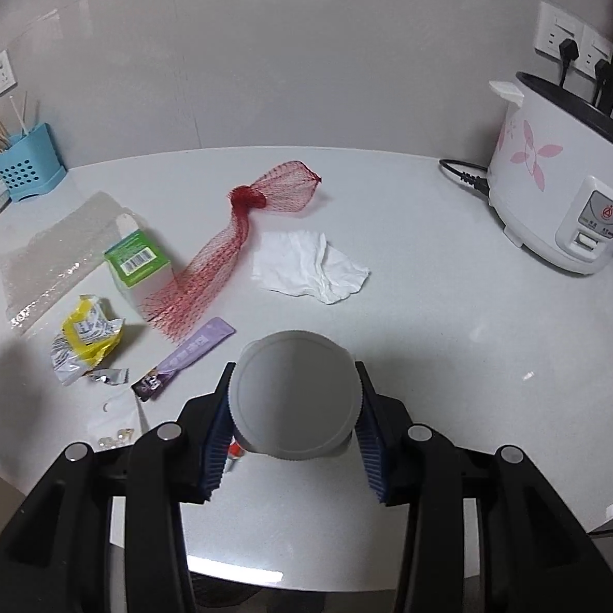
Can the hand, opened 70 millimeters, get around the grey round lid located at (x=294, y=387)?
Yes
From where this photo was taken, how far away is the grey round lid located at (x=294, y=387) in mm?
85
